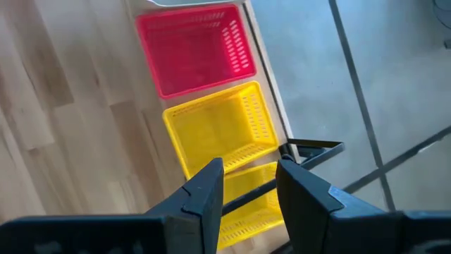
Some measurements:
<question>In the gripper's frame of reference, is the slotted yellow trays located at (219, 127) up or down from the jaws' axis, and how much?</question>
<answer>8.2cm down</answer>
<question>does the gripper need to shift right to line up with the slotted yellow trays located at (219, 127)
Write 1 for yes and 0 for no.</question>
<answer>0</answer>
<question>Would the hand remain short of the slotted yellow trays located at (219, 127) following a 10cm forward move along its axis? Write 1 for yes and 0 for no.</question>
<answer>1</answer>
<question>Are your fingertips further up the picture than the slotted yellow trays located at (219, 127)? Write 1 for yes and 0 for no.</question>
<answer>0</answer>
